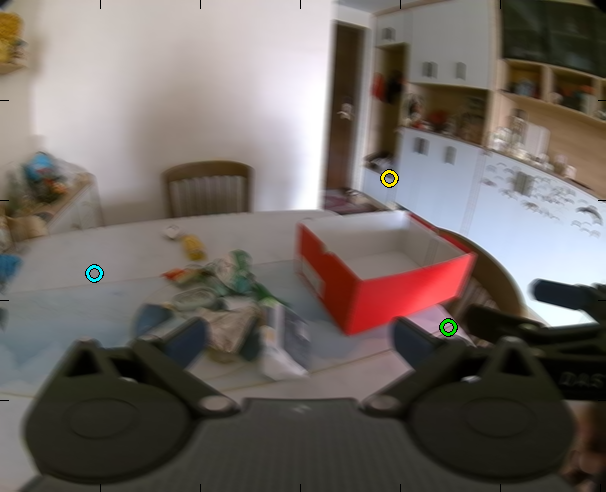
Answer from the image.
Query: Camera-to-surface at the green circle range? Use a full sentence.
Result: Seen from the camera, the surface at the green circle lies at a depth of 45.0 centimetres.
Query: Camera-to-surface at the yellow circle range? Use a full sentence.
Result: Relative to the camera, the surface at the yellow circle sits at a depth of 284.2 centimetres.
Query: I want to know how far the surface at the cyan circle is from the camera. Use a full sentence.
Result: The scene depth at the surface at the cyan circle is 52.1 centimetres.
